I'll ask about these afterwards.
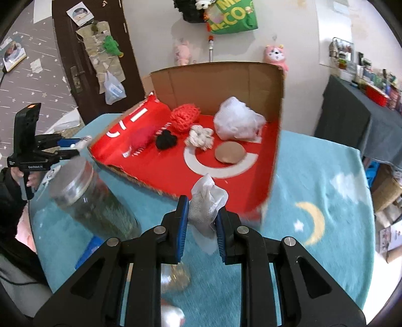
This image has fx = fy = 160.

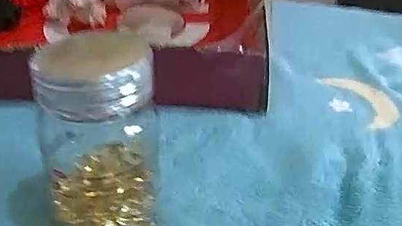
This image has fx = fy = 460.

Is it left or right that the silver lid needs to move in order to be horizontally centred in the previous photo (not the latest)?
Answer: right
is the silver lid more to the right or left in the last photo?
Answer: left
